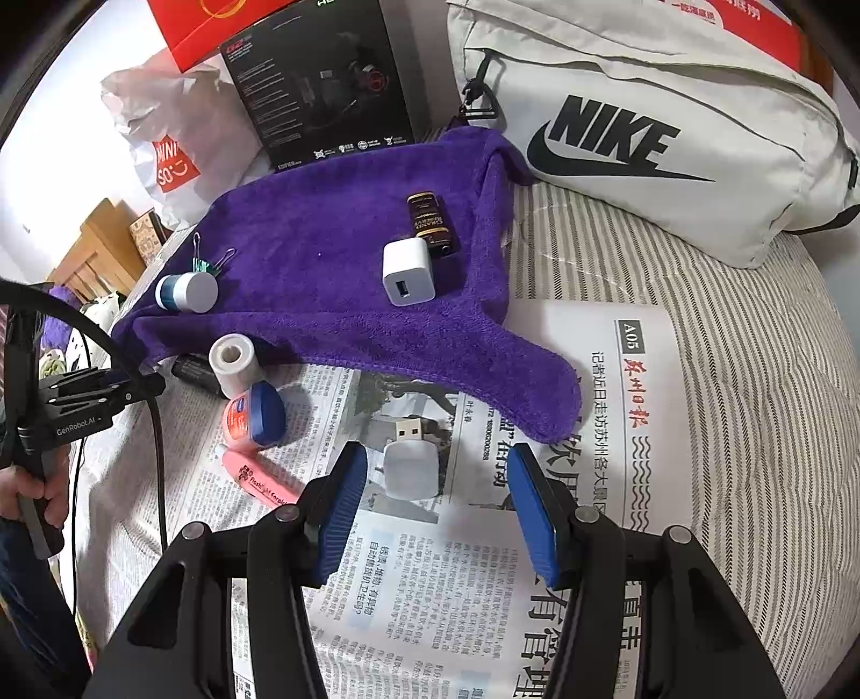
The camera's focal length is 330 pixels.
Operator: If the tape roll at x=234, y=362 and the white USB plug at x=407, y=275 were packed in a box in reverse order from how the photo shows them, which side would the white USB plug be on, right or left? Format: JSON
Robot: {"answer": "left"}
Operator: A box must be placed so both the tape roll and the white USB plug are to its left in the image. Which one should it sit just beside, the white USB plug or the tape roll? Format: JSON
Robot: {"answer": "the white USB plug"}
